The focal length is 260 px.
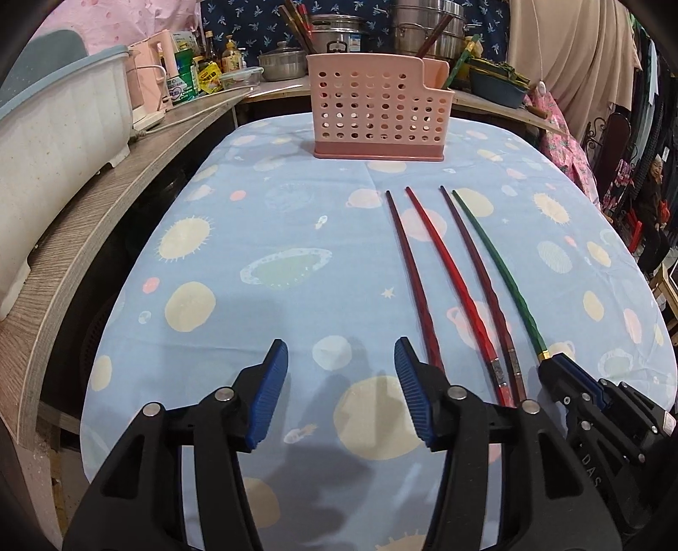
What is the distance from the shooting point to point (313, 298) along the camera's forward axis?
0.186m

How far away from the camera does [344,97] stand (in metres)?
0.263

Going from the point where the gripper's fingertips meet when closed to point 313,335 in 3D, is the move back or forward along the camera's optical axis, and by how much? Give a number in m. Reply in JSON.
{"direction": "forward", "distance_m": 0.037}

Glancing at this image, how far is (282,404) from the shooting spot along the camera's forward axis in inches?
5.41

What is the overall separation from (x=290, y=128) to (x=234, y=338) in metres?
0.407

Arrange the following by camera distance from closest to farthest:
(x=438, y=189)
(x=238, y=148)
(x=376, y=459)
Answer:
(x=376, y=459)
(x=438, y=189)
(x=238, y=148)

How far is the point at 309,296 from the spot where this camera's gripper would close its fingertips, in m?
0.063

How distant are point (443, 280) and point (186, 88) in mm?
884

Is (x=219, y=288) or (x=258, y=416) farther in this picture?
(x=219, y=288)

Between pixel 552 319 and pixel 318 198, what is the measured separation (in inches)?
9.95

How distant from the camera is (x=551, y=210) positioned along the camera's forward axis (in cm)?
25.7

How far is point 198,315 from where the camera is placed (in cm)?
17.7

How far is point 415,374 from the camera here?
8.9 cm

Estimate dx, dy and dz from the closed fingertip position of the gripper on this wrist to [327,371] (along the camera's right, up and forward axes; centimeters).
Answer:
(-0.7, -2.4, 2.0)

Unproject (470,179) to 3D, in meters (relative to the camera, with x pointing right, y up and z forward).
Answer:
(0.170, 0.124, 0.292)

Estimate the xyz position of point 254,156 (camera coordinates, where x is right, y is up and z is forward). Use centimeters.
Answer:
(-12.8, 17.7, 34.7)

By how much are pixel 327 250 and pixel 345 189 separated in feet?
0.309

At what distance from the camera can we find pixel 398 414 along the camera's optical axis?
132 millimetres

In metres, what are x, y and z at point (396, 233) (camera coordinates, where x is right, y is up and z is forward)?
(0.050, 0.036, 0.226)

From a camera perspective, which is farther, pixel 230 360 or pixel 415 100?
pixel 415 100

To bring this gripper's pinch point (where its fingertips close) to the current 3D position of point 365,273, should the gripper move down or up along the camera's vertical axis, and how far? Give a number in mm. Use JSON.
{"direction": "up", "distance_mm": 36}

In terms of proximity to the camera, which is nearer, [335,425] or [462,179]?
[335,425]

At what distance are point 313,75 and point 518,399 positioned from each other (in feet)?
1.211

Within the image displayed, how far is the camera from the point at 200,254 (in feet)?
0.717

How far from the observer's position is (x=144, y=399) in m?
0.130

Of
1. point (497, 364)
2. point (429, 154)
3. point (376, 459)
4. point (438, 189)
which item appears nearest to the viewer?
point (376, 459)

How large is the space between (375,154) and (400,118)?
61 millimetres
